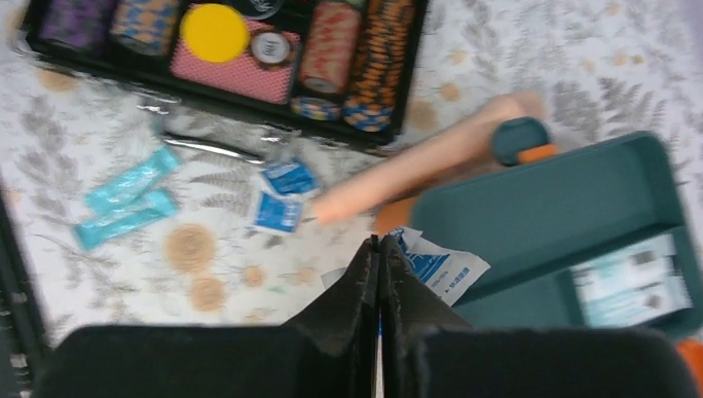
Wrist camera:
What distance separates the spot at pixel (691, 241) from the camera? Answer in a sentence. The z-distance from the camera to the spot at pixel (691, 241) is 322 millimeters.
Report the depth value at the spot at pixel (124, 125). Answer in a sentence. The spot at pixel (124, 125) lies at roughly 380 millimeters from the camera.
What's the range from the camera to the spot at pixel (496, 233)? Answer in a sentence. The spot at pixel (496, 233) appears at a camera distance of 313 millimeters.
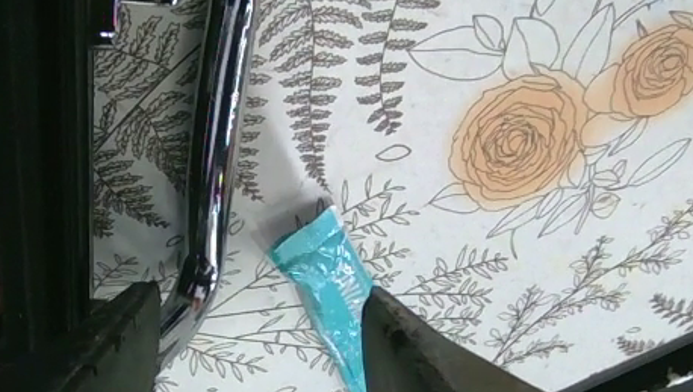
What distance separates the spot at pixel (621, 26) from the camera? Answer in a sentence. The z-distance from the camera to the spot at pixel (621, 26) is 176 millimeters.
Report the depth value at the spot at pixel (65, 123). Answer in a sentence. The spot at pixel (65, 123) lies at roughly 107 millimeters from the camera.
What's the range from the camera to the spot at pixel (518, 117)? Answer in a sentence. The spot at pixel (518, 117) appears at a camera distance of 182 millimeters.
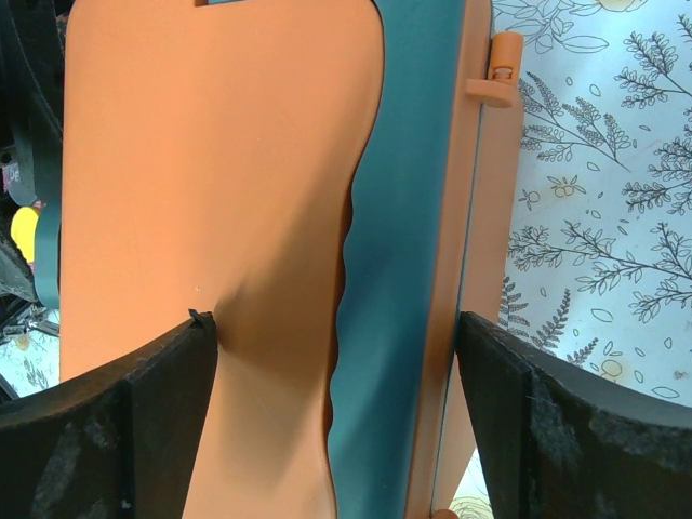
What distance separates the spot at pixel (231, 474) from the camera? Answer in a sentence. The z-distance from the camera to the spot at pixel (231, 474) is 145 millimeters.
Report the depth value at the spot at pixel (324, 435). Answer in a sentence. The spot at pixel (324, 435) lies at roughly 130 millimeters from the camera.
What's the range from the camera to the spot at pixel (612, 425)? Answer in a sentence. The spot at pixel (612, 425) appears at a camera distance of 64 millimeters.
